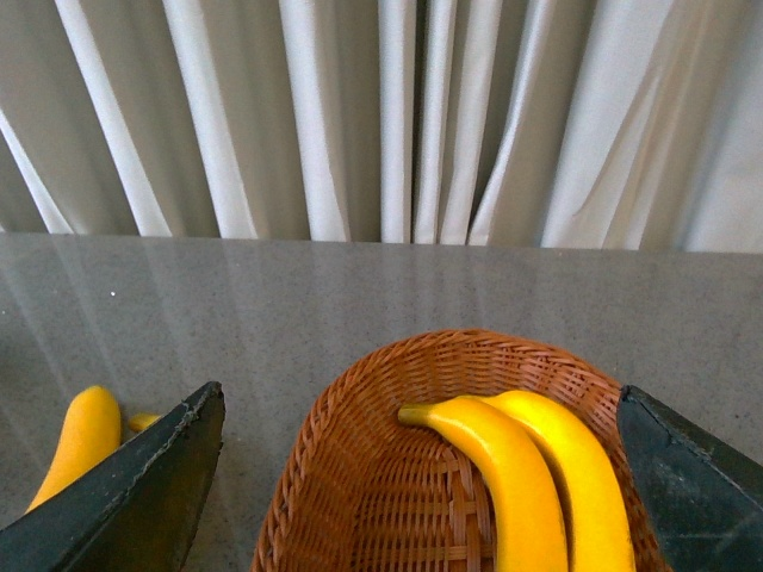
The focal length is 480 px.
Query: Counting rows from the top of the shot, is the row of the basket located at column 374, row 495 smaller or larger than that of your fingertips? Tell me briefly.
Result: The row number is larger for the basket located at column 374, row 495.
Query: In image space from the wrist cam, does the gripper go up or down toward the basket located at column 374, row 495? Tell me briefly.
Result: Direction: down.
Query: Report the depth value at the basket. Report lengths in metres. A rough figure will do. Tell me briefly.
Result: 0.33m, roughly.
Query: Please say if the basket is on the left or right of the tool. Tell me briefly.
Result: The basket? left.
